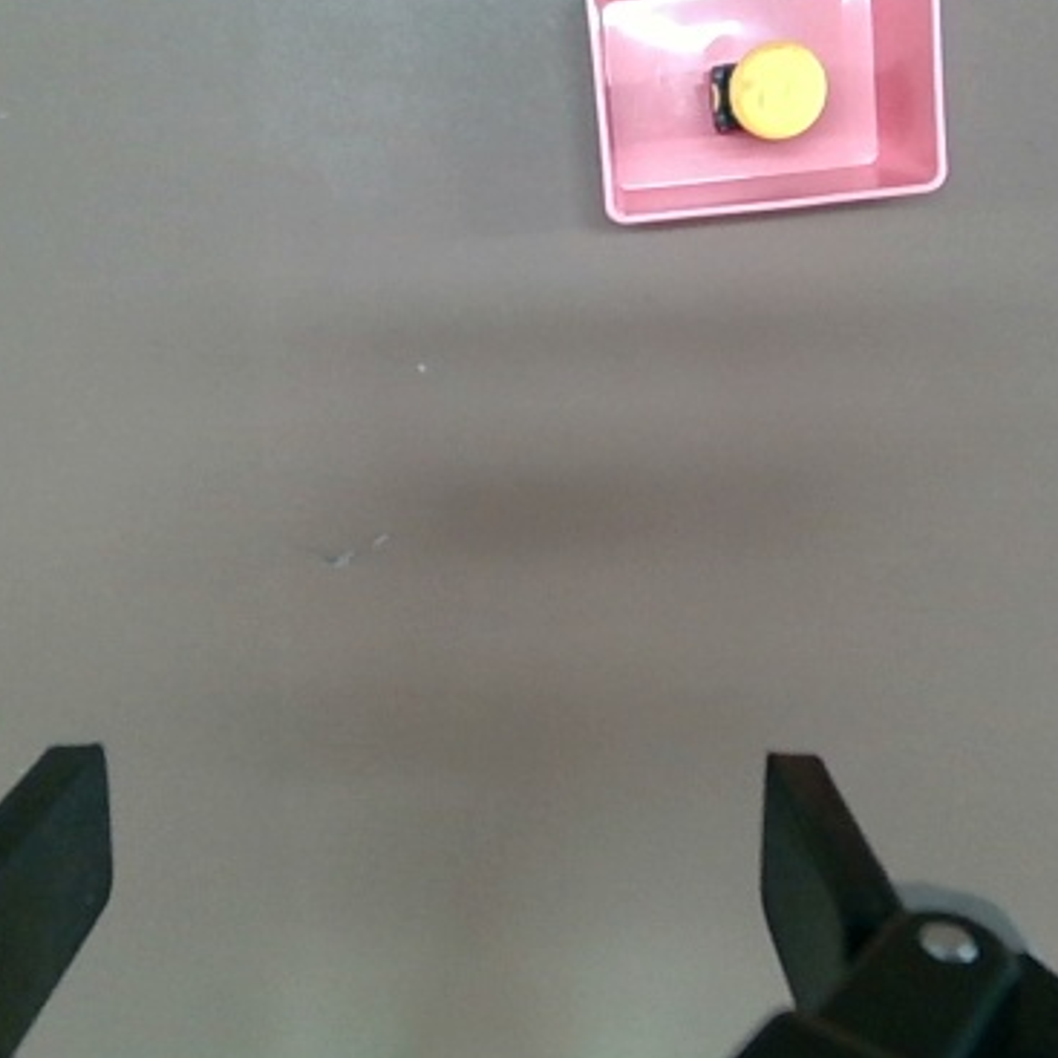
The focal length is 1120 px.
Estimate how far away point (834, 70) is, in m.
0.529
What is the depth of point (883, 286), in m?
0.551
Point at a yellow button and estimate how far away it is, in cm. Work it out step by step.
Location: (779, 82)
Edge pixels: (743, 126), (814, 54)
Span in the image = sqrt((814 - 743)^2 + (126 - 54)^2) = 101 px
Physical span ≈ 4.0 cm
Distance = focal length * physical span / span in the image = 1120 * 4.0 / 101 = 44.4 cm
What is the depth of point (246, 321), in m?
0.561
